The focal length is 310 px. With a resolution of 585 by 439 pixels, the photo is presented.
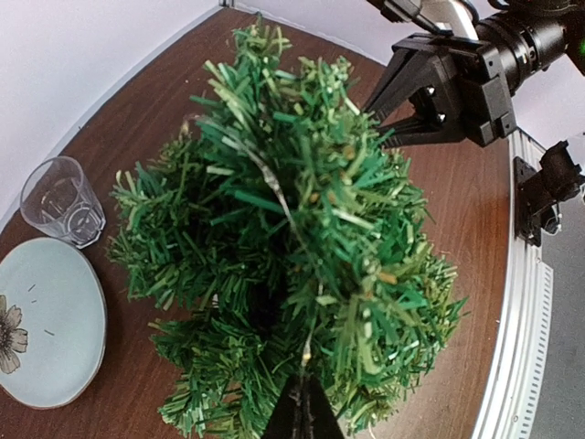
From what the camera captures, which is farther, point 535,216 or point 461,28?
point 535,216

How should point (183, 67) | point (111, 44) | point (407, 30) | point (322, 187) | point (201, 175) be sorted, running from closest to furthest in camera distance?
point (322, 187) < point (201, 175) < point (111, 44) < point (183, 67) < point (407, 30)

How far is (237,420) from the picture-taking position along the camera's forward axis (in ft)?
0.371

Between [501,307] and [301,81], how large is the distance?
453mm

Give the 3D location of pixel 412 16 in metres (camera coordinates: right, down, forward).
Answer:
(0.067, -0.128, 0.146)

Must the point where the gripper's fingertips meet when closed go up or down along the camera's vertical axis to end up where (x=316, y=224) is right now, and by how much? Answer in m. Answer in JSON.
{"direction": "up", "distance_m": 0.054}

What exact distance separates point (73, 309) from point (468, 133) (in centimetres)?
41.3

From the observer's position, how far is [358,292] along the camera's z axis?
0.070 m

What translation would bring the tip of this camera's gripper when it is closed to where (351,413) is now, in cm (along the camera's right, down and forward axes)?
(1.8, 1.6, 0.6)

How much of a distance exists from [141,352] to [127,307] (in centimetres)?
5.2

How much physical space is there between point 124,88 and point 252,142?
1.553 feet

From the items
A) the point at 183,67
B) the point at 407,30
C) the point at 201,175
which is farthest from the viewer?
the point at 407,30

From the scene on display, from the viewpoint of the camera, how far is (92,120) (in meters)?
0.386

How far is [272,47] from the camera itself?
0.103m

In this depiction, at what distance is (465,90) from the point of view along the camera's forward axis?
0.531 feet

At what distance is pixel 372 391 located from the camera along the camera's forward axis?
0.101 metres

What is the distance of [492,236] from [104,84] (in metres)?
0.697

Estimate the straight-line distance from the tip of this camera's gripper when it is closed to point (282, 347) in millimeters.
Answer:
43

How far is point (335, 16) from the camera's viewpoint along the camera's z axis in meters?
0.551

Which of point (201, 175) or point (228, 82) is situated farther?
point (201, 175)

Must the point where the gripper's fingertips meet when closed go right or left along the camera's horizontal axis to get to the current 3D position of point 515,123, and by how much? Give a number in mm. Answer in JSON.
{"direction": "right", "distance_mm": 140}

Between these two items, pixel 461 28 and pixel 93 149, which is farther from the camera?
pixel 93 149

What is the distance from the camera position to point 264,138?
100mm

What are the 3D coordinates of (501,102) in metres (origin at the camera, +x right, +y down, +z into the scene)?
(0.123, -0.078, 0.151)

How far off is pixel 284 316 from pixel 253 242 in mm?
36

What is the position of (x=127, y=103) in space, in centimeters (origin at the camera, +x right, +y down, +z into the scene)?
(-27.5, -19.8, 40.8)

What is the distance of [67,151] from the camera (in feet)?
1.172
